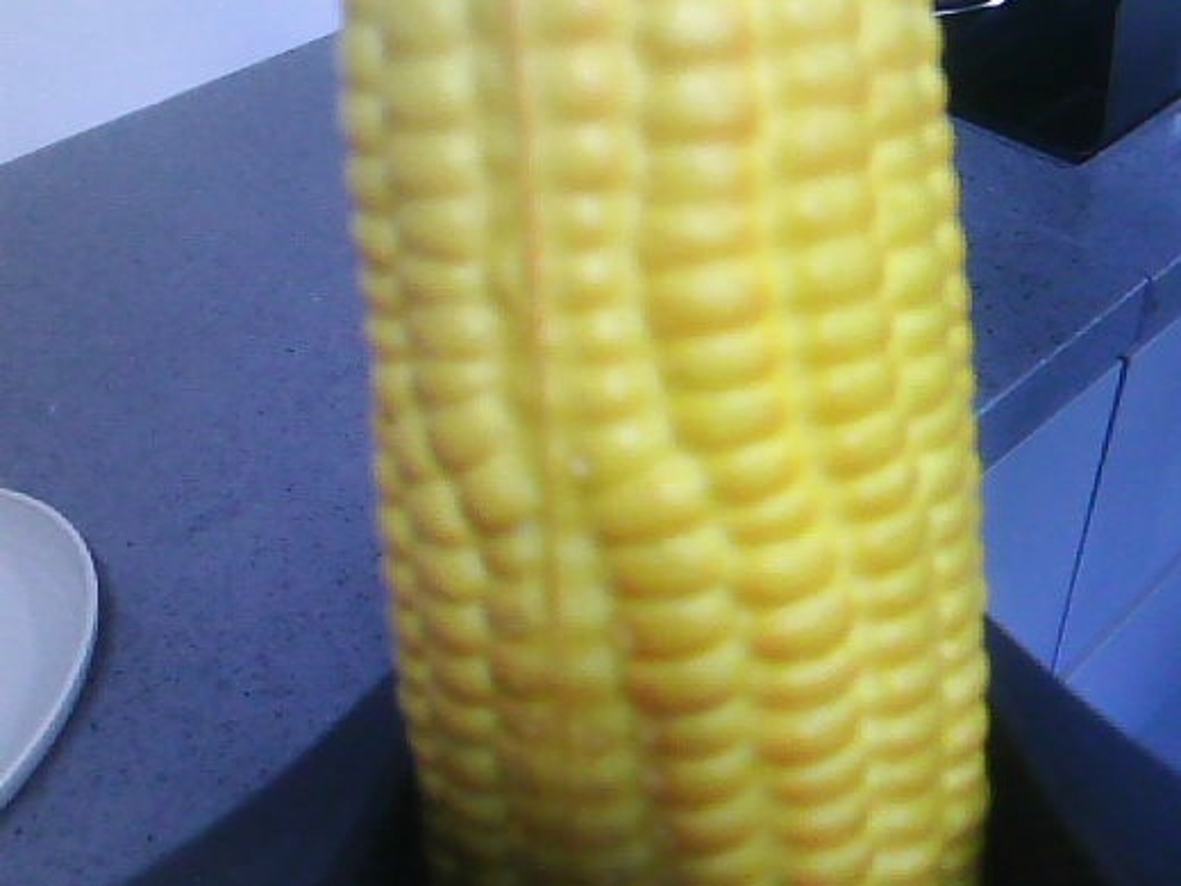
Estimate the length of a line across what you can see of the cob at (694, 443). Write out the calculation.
Physical size ≈ 4.5 cm
Endpoints: (378, 465), (977, 425)
Size in the image = √((977 - 378)² + (465 - 425)²) = 600 px
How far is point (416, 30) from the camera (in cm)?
7.0
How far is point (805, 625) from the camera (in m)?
0.076
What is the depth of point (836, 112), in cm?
7.2
